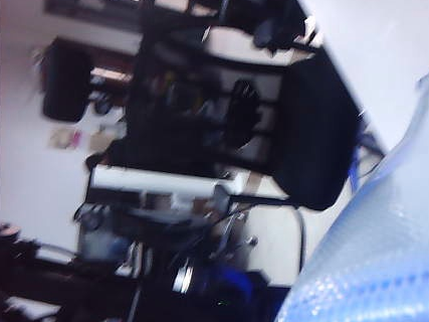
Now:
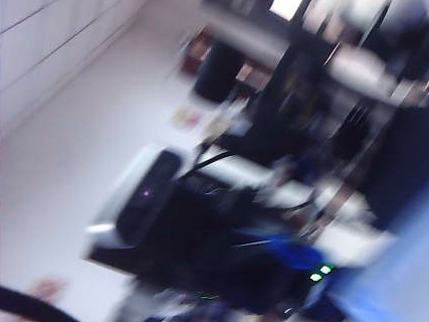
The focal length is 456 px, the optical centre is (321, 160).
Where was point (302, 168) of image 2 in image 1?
[207, 161]
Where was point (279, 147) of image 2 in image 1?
[171, 145]
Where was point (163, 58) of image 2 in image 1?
[18, 80]
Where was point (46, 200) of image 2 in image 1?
out of view
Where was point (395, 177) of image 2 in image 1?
[301, 142]
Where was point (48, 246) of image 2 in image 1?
out of view
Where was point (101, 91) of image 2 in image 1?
out of view
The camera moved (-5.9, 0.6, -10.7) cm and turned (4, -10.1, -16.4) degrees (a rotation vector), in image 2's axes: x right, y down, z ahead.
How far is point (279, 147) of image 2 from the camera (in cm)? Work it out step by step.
Match in image 1: (171, 145)
Lens distortion: small
Corrected for the turn = (171, 145) rotated by (-4, 10.1, 16.4) degrees = (261, 148)
Shift in x = 261 - 279 = -18 px
Pixels from centre = 261 - 321 = -60 px
Depth = (focal length * move right - pixels from centre * move ahead) / shift = (456 * (-5.9) - (-60) * (-10.7)) / (-18) = (-2690.4 - 642) / (-18) = -3332.4 / (-18) = 185.1 cm
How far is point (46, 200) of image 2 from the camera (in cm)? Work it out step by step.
Match in image 1: out of view, so can't triangulate
Estimated depth ≈ 319.4 cm
